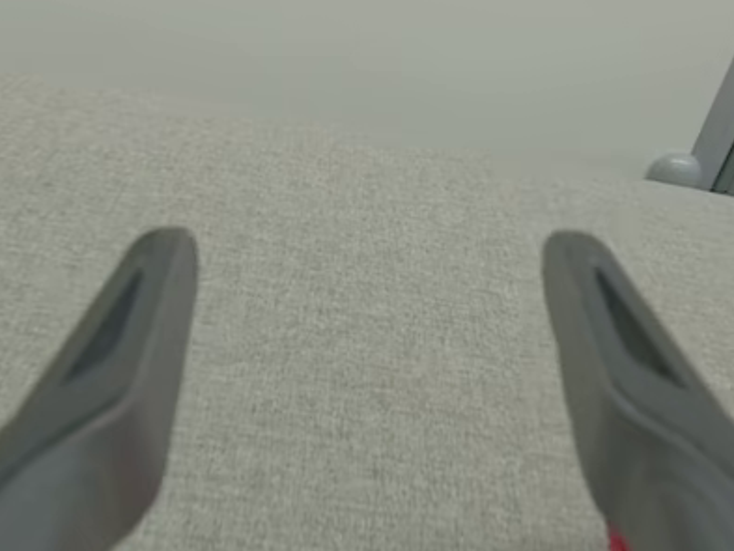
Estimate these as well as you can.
Estimate depth: point column 568, row 2.
(A) 15.6 inches
(B) 9.7 inches
(C) 40.3 inches
(D) 25.0 inches
D

Estimate depth: point column 133, row 133.
(A) 13.9 inches
(B) 6.5 inches
A

Estimate depth: point column 112, row 238.
(A) 11.6 inches
(B) 23.5 inches
A

Estimate depth: point column 452, row 281.
(A) 23.3 inches
(B) 12.0 inches
(C) 6.2 inches
B

Estimate depth: point column 98, row 260.
(A) 15.7 inches
(B) 11.1 inches
B

Estimate depth: point column 49, row 60.
(A) 27.3 inches
(B) 40.3 inches
A

Need depth of point column 124, row 370 from the camera.
(A) 1.1 inches
(B) 3.2 inches
(C) 5.5 inches
(D) 1.9 inches
B

